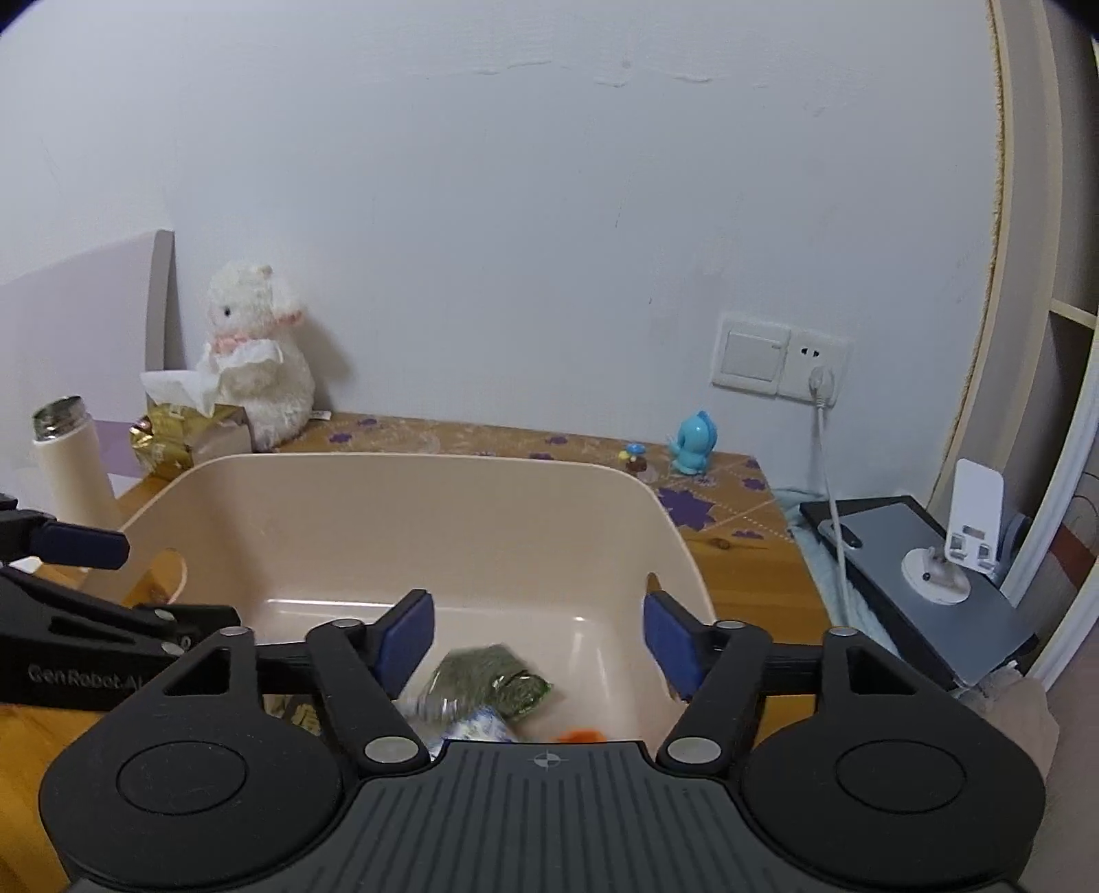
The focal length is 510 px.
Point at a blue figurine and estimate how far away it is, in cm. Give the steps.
Location: (696, 444)
Edges: (682, 474), (704, 410)
Size in the image = √((704 - 682)² + (474 - 410)²) = 68 px
True size ≈ 7.6 cm
Depth = focal length × true size / size in the image = 510 × 7.6 / 68 = 57.0 cm
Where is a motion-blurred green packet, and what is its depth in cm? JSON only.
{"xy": [492, 681], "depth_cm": 26.8}
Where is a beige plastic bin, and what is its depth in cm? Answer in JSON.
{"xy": [413, 466], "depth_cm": 30.5}
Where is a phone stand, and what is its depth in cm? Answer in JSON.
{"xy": [962, 543], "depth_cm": 38.7}
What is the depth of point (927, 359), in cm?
53.2
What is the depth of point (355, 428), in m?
0.62
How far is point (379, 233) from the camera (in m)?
0.54
